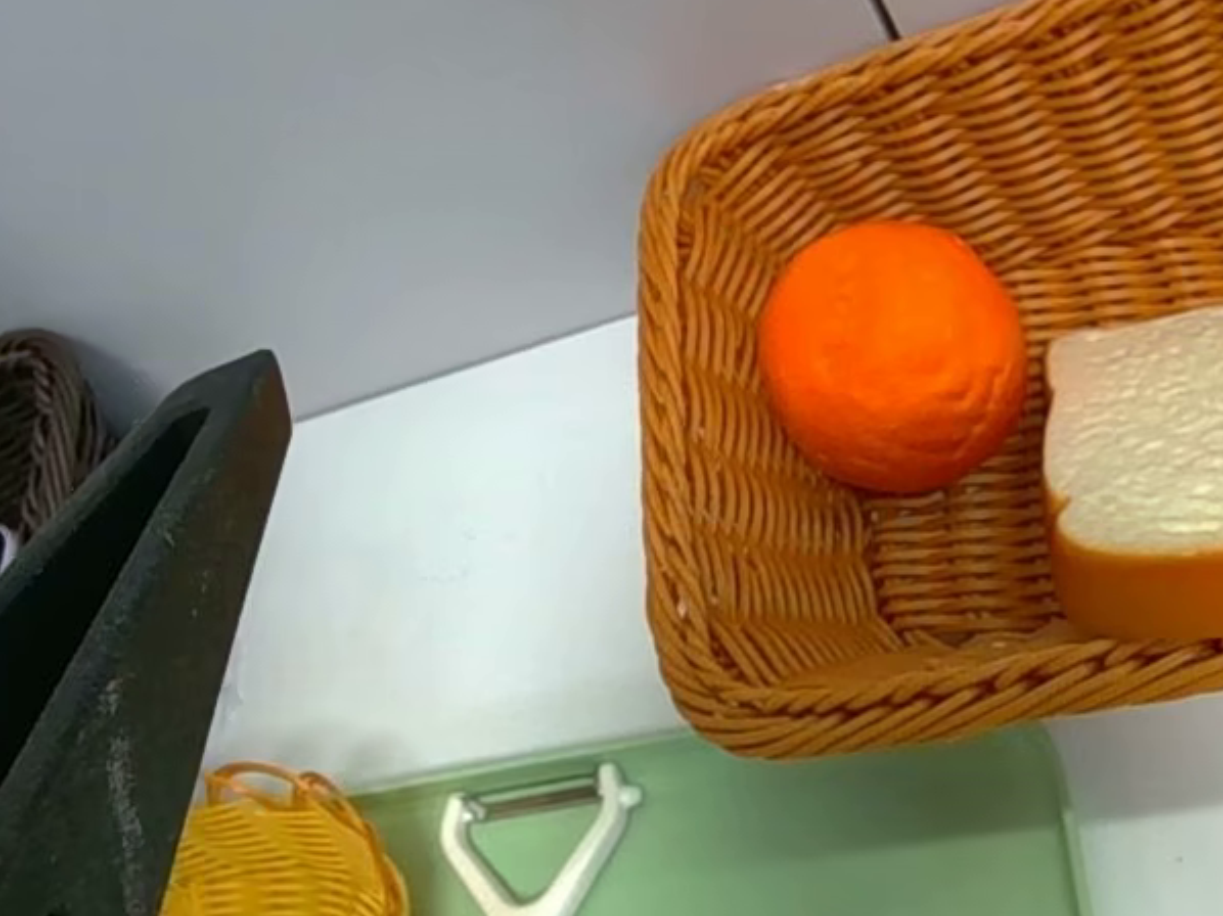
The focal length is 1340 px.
**Would a 2 in slot accommodate the orange widthwise? Write 1 for yes and 0 for no.**
0

**Which is the more faraway one, the orange or the bread slice?**
orange

